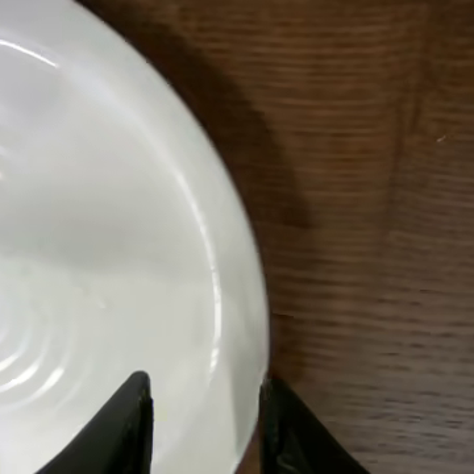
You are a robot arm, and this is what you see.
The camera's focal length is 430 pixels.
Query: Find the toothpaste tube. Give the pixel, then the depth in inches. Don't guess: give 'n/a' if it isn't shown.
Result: n/a
